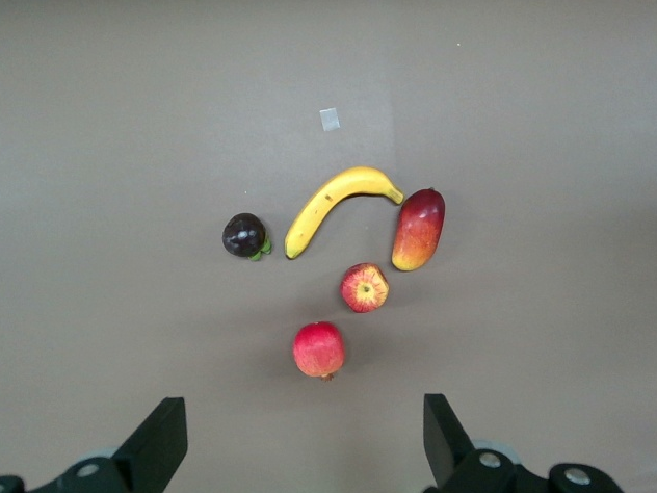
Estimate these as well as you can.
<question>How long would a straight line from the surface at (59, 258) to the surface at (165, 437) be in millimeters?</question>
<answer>591</answer>
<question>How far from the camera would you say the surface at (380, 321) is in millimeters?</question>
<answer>626</answer>
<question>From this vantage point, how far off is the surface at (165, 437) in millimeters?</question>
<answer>131</answer>
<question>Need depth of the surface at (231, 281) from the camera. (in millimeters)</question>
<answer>614</answer>
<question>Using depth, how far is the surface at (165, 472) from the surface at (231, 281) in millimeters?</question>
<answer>495</answer>
